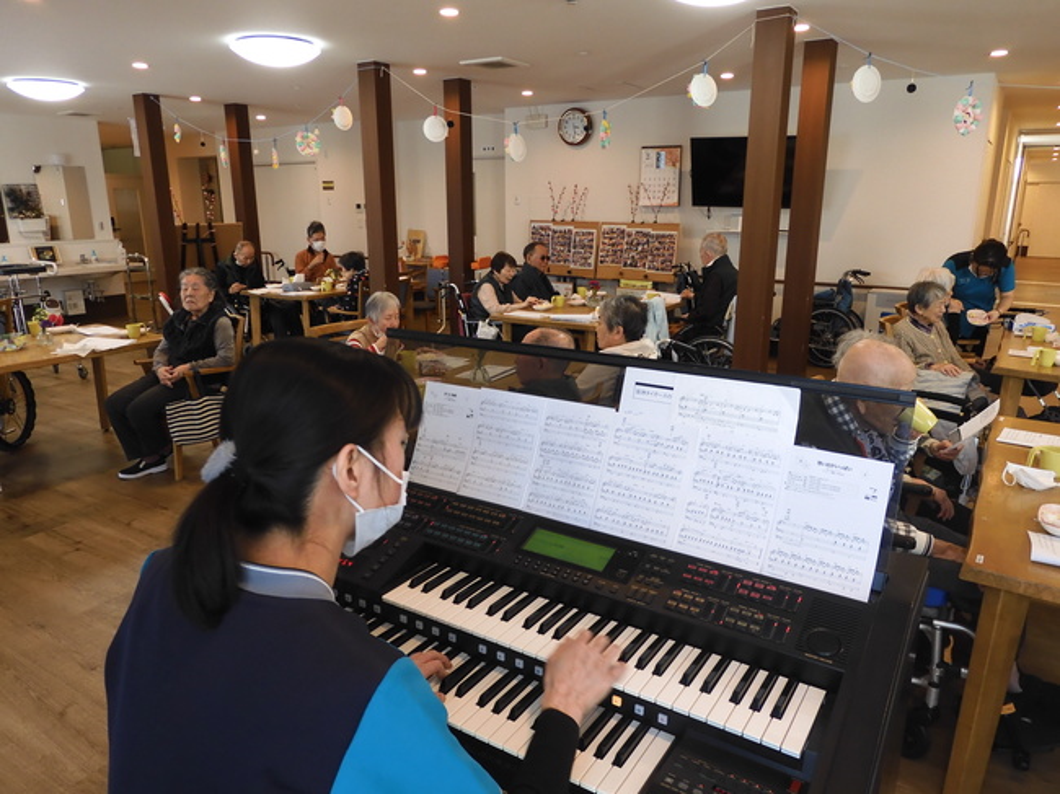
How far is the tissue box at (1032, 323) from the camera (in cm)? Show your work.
Edges: (1011, 328), (1055, 327)
Physical span ≈ 29.5 cm
Span in the image = √((1055 − 1011)² + (328 − 327)²) = 44 px
Focal length ≈ 730 px
Depth = focal length × physical span ÷ span in the image = 730 × 29.5 ÷ 44 = 489.4 cm
